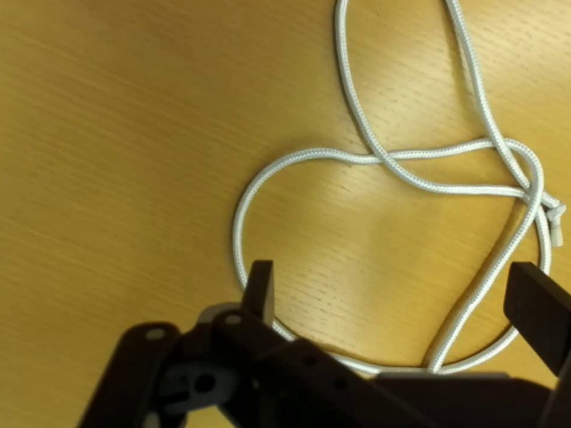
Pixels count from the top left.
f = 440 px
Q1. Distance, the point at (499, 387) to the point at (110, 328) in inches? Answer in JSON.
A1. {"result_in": 9.9}

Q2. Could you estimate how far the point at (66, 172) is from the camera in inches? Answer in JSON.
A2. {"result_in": 10.7}

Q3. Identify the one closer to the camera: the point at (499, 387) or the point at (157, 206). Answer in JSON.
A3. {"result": "point at (499, 387)"}

